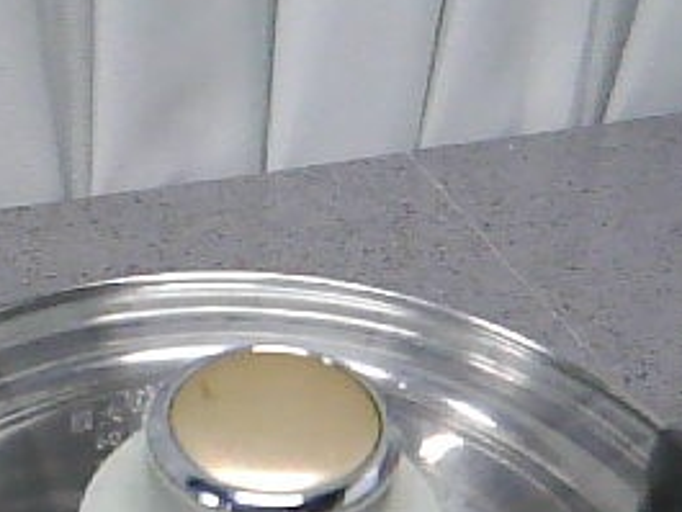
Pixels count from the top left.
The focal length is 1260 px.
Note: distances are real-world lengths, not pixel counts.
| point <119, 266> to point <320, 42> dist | 6 inches |
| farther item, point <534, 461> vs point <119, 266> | Point <119, 266> |
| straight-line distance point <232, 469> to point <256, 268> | 15 inches |
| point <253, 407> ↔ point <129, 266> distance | 15 inches |
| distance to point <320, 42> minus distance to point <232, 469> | 17 inches |
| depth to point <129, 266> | 23 inches |
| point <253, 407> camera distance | 9 inches |
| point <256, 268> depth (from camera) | 23 inches |
